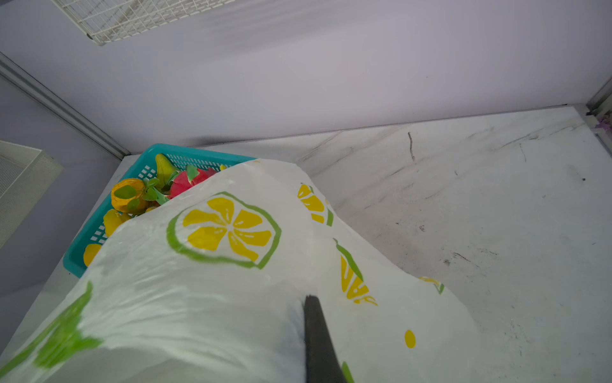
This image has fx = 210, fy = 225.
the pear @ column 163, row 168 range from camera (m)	0.464
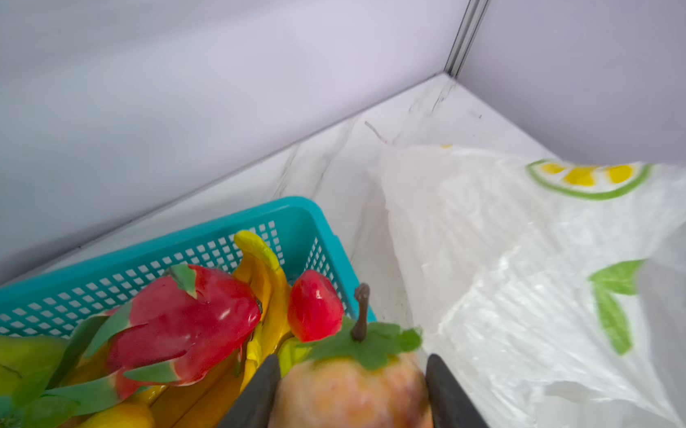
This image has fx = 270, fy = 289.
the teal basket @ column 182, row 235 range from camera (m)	0.279
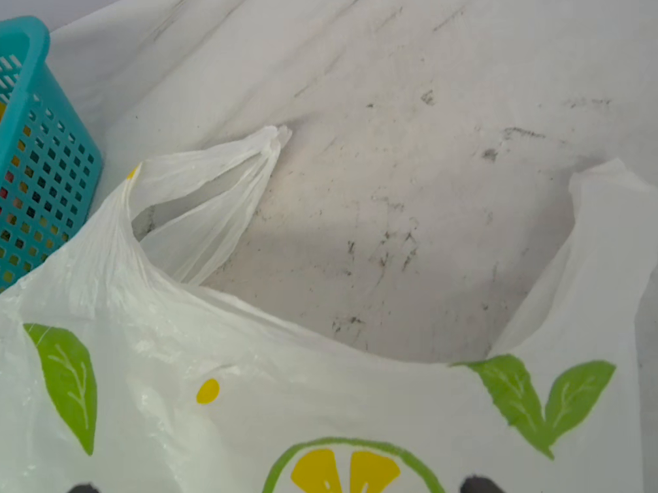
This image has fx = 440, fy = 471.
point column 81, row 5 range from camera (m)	0.450
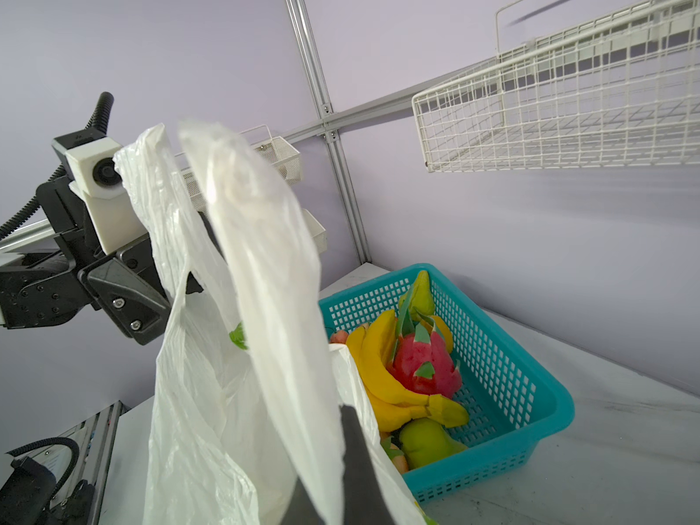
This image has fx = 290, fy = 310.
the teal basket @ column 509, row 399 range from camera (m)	0.381
